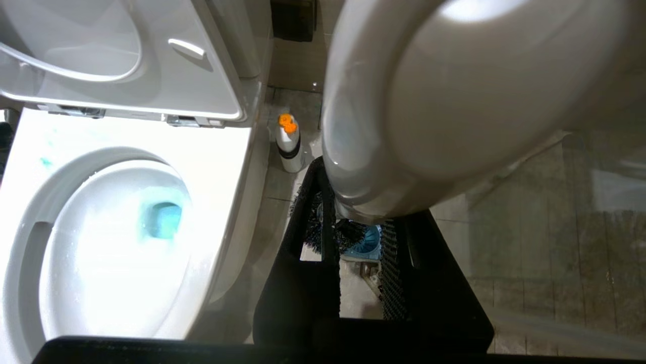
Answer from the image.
Query: In terms of depth, which comes first from the camera: the orange cap located at (290, 127) or the surface at (531, 273)?
1: the surface at (531, 273)
2: the orange cap located at (290, 127)
Result: 2
Query: How far would I have to move to get from the surface at (317, 18) to the orange cap located at (290, 127) in a straight line?
1: 250 mm
2: 504 mm
Result: 1
Query: The surface at (74, 107) or the surface at (541, 185): which one is nearer the camera?
1: the surface at (541, 185)
2: the surface at (74, 107)
Result: 2
